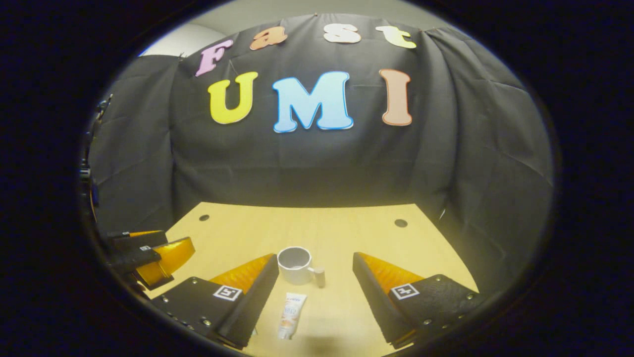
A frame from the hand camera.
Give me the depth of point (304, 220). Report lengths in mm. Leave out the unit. 698
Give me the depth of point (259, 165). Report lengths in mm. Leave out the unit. 780
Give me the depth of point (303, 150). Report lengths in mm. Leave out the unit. 756
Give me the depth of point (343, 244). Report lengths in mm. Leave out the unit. 542
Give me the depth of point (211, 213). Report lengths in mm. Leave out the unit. 710
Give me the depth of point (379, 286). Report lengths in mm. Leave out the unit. 74
